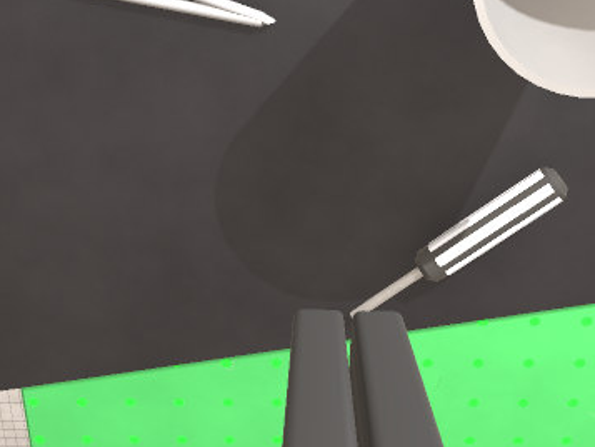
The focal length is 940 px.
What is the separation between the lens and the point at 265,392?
51.6 cm

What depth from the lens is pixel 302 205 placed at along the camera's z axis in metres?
0.456

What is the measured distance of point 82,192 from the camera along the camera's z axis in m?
0.451

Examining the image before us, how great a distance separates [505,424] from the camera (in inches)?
20.79

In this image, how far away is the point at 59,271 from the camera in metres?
0.473

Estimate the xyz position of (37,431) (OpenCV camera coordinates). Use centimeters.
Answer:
(-14.7, 11.7, 52.8)

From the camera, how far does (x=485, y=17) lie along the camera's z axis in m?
0.306

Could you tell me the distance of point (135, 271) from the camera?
0.473m

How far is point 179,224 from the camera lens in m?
0.460
